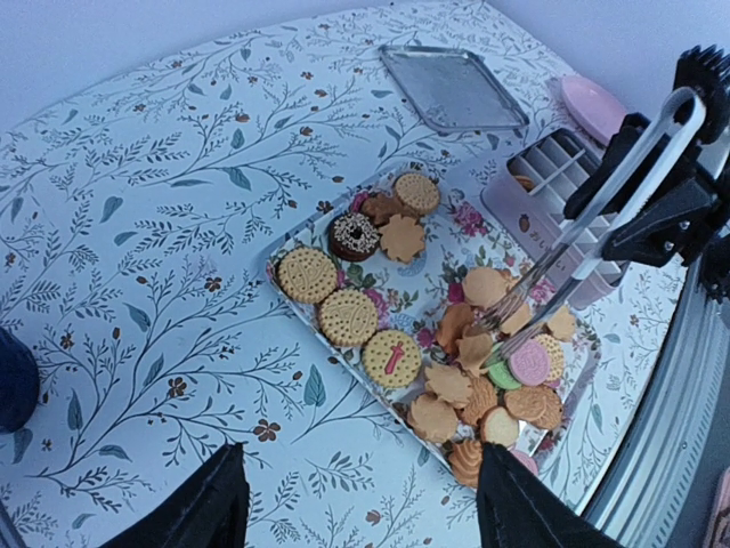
tcp to the flowered tray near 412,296 along the approach axis, how far
9.3 inches
So how far away from us is the dotted round cookie near 348,314 in this picture?
12.2 inches
Looking at the image, how far left or right of the fingertips is the flowered tray?
1.7 inches to the right
How far do the fingertips need to slide left or right to match up with the dotted round cookie near 348,314?
0.5 inches to the left
